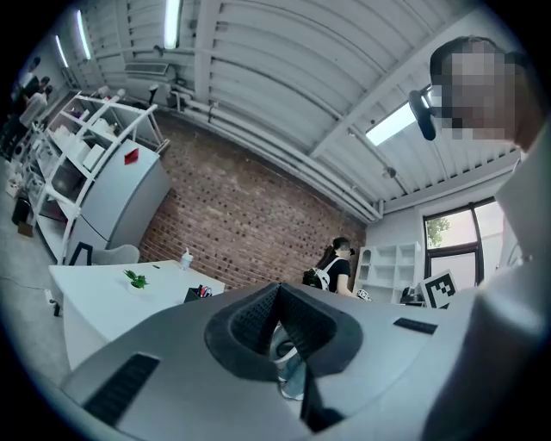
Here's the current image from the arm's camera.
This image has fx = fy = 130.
Input: Not the pixel distance, the real one: how far is the holder at [196, 295] from the point at [200, 125]?
Output: 7.8 ft
Input: Next: depth of the point at [249, 226] minus depth of the holder at [196, 295].
Output: 3.9 ft
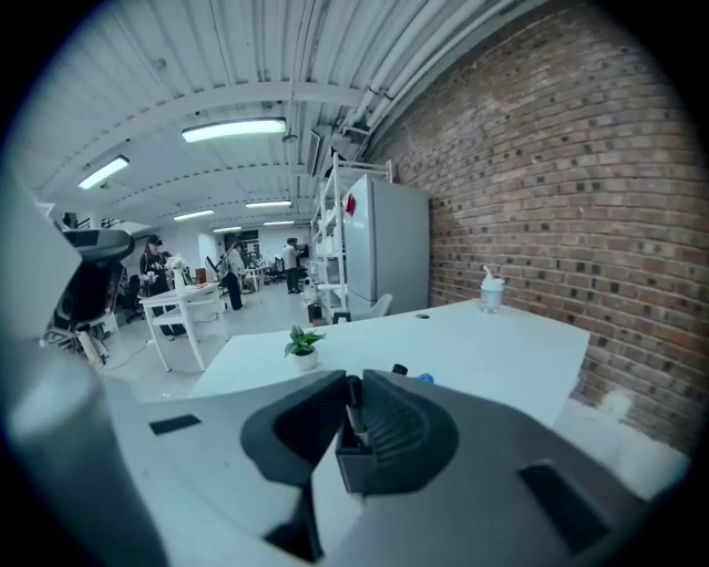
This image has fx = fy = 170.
Input: Not the pixel distance, the real one: how far is the white cup at [490, 291] from the grey fridge at [388, 249]?
Output: 2.2 ft
Input: Next: depth of the grey fridge at [388, 249] minus depth of the white cup at [490, 291].
Output: 1.7 ft
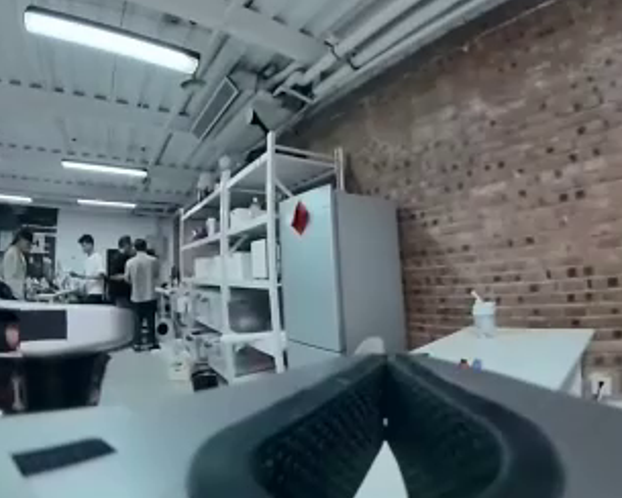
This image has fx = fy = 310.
Input: Not the pixel distance, the real one: how far is the point at [329, 299] from the table at [521, 356]?
Output: 3.0 ft
